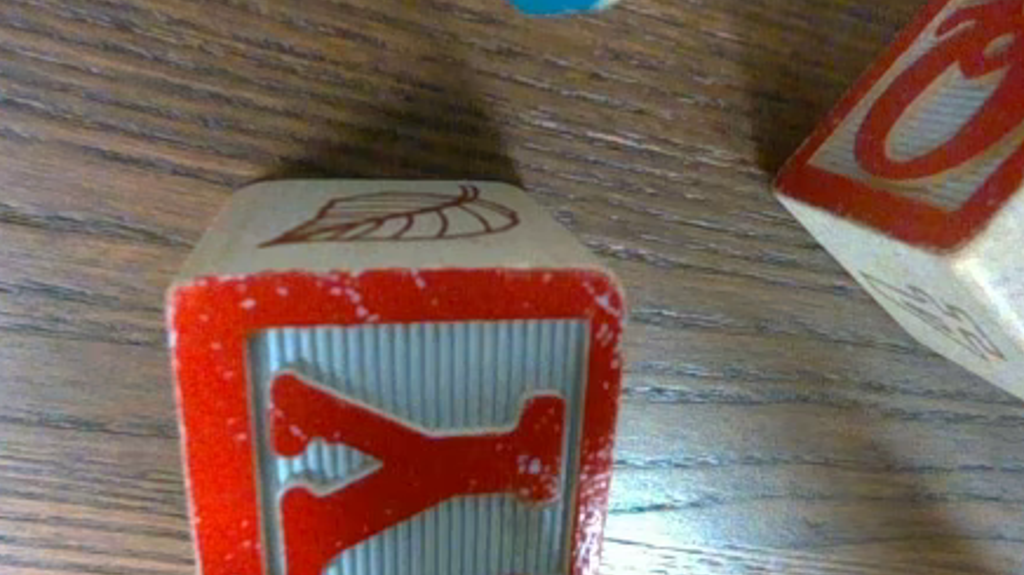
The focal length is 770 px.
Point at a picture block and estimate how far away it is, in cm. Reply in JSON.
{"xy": [395, 308], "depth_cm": 4.9}
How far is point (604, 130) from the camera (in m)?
0.079
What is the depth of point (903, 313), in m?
0.086
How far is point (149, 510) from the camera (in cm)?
8.3
